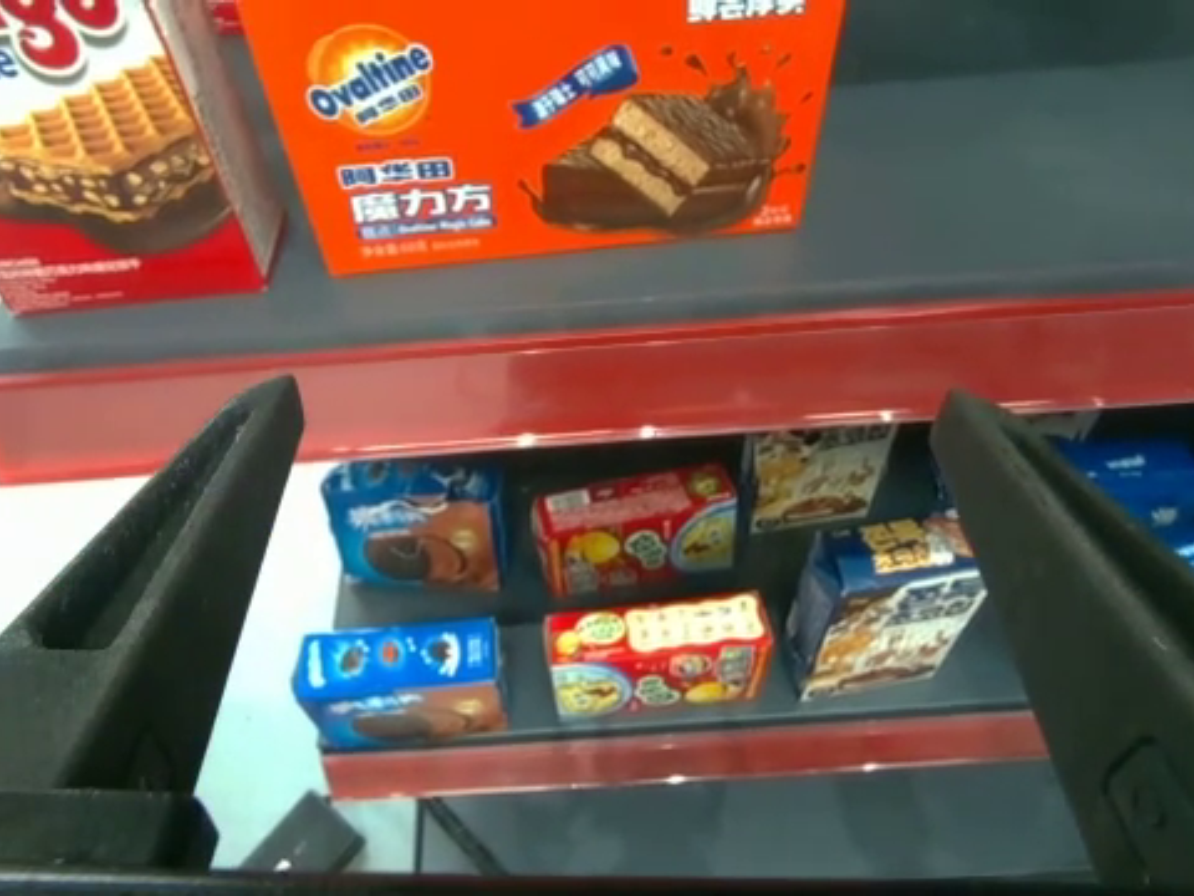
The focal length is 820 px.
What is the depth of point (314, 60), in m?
0.225
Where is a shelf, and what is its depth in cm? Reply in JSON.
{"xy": [652, 372], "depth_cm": 26.6}
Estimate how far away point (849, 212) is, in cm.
28.8
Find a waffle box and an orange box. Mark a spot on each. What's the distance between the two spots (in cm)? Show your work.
Waffle box: at (68, 125), depth ≈ 22.9 cm
Orange box: at (528, 125), depth ≈ 24.5 cm
Offset in the image plane ≈ 13.1 cm
Depth offset = 24.5 − 22.9 = 1.6 cm
Straight-line distance = √(offset in the image plane² + depth offset²) = √(13.1² + 1.6²) = 13.2 cm
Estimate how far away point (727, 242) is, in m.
0.281
